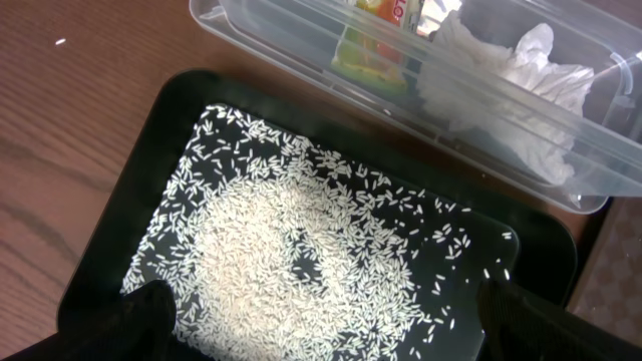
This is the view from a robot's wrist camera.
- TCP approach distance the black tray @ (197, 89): 15.2 cm.
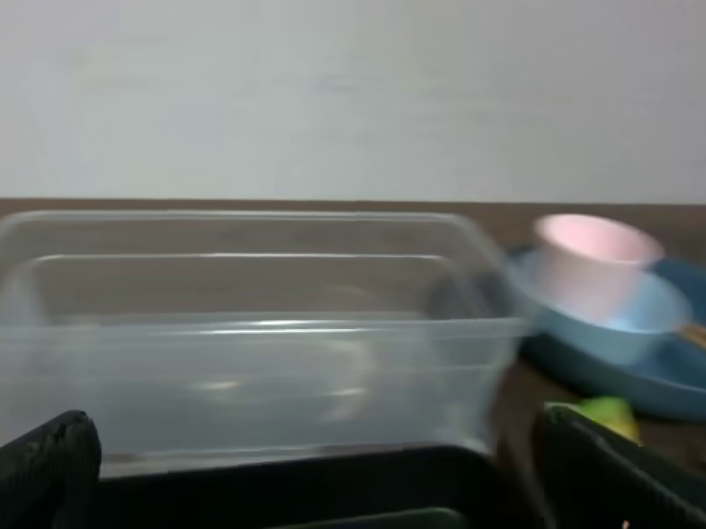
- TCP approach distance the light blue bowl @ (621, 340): 20.3 cm.
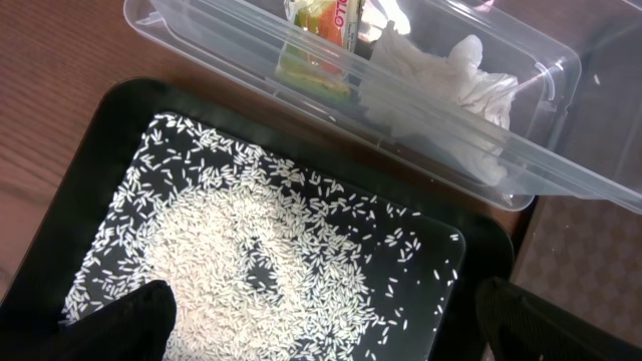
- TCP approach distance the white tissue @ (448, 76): 15.1 cm.
